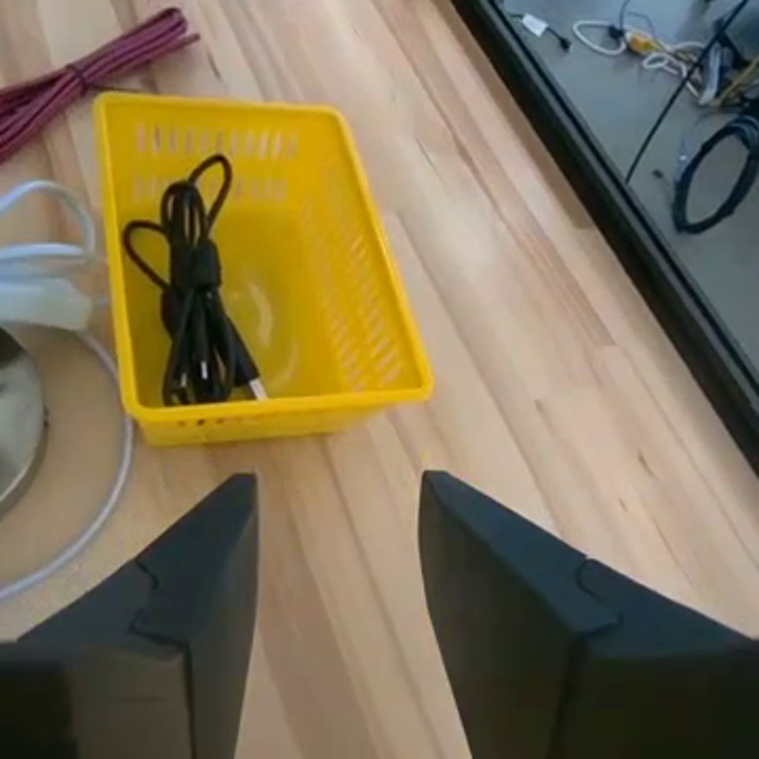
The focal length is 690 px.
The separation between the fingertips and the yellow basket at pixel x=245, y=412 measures 122 mm.
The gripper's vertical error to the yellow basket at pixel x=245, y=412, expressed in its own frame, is 34 mm down.
